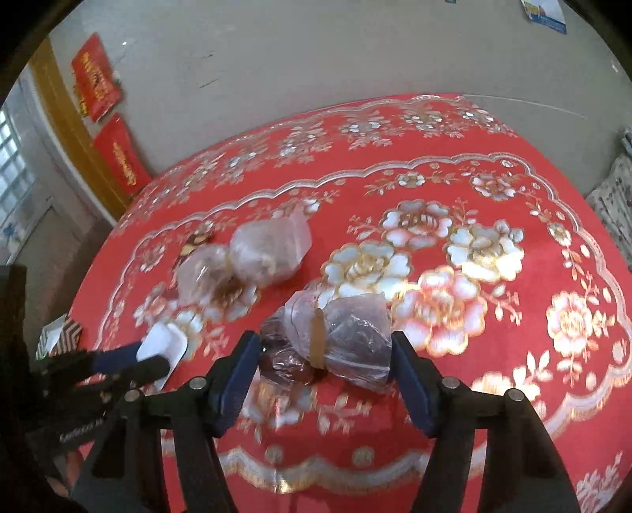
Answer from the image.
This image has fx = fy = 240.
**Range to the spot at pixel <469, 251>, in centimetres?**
The spot at pixel <469, 251> sits about 15.4 cm away.

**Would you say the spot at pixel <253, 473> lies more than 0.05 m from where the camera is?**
Yes

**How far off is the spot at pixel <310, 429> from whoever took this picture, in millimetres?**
I'd say 115 mm.

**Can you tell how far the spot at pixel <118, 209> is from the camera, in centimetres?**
Maybe 58.0 cm.

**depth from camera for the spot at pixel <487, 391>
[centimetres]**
The spot at pixel <487, 391> sits about 9.9 cm away.

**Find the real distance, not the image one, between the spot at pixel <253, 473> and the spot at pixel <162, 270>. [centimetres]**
Straight line: 23.7 cm.

